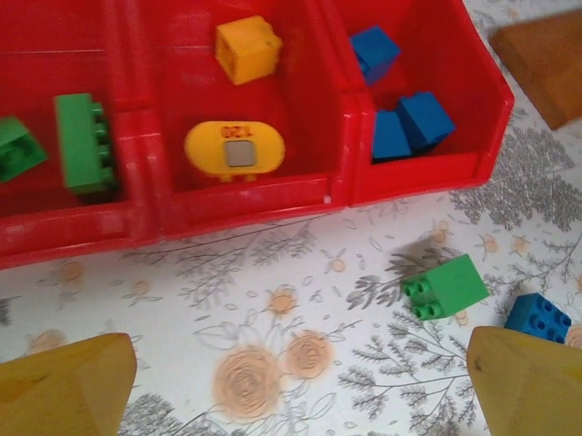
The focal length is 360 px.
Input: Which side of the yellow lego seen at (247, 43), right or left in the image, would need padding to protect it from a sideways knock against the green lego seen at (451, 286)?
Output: right
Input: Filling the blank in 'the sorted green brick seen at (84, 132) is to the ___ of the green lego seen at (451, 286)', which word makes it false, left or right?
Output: right
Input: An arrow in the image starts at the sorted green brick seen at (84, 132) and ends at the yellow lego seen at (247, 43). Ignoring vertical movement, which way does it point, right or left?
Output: right
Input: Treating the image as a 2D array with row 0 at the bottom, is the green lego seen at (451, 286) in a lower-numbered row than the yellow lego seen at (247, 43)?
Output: yes
